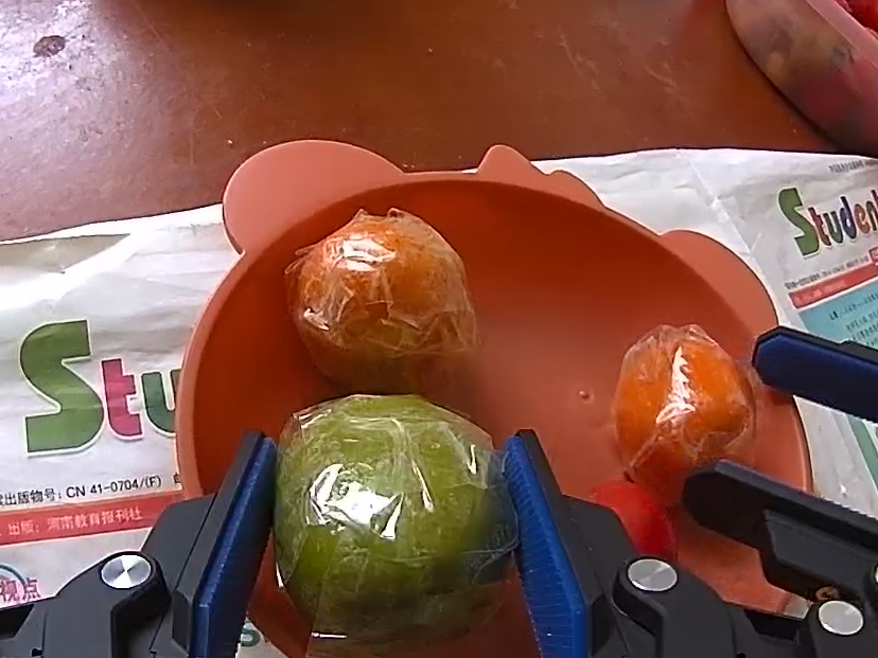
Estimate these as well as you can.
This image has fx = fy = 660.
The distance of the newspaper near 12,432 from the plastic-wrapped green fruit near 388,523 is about 9.2 cm.
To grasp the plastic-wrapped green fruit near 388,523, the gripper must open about 3.6 cm.
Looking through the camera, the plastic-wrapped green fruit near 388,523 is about 9.3 cm away.
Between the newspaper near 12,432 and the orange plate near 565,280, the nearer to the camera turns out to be the newspaper.
